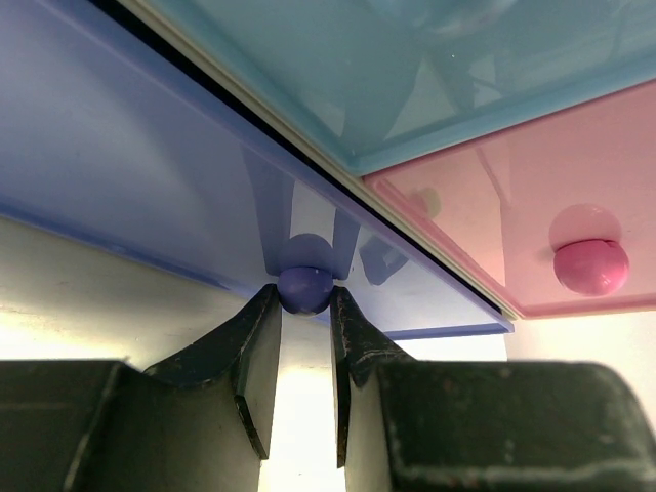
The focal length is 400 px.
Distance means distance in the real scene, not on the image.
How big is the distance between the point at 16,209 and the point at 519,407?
12.0 centimetres

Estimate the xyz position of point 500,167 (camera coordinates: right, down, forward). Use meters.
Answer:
(0.040, -0.018, 0.088)

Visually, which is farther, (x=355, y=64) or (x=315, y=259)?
(x=315, y=259)

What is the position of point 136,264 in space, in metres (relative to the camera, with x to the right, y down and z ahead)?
(-0.060, 0.005, 0.131)

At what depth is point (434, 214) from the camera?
0.108 m

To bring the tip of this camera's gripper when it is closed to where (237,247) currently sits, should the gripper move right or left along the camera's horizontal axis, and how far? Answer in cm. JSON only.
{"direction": "left", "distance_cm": 1.9}

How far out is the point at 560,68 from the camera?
6.6 centimetres

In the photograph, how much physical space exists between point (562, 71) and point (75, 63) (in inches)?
3.10

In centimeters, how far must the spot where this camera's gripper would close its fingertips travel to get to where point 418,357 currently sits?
15.5

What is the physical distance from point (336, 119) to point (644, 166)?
0.067 meters

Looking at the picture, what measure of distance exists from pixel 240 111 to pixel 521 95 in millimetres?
51

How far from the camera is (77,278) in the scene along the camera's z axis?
0.116 metres

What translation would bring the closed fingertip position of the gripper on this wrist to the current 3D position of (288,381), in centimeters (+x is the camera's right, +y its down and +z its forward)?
(-0.9, 4.1, 2.7)

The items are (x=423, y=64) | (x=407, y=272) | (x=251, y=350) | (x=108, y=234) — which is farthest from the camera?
(x=407, y=272)

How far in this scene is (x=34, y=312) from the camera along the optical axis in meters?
0.106

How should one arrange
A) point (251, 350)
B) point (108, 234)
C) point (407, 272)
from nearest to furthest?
point (251, 350) → point (108, 234) → point (407, 272)

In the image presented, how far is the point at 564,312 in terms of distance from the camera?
168mm

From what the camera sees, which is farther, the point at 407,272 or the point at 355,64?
the point at 407,272

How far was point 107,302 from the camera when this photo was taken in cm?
12.1

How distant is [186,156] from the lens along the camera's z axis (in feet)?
0.265

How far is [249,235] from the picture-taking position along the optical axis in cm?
11.1

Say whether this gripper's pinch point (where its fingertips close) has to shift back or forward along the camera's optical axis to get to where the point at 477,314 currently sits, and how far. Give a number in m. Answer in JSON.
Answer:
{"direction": "forward", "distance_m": 0.022}

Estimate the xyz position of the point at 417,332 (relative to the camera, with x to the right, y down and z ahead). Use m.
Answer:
(0.049, 0.042, 0.202)

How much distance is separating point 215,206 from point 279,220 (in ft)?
0.053

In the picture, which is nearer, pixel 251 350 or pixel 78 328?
pixel 251 350

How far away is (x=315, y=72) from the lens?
6.9cm

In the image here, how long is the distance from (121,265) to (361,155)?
86mm
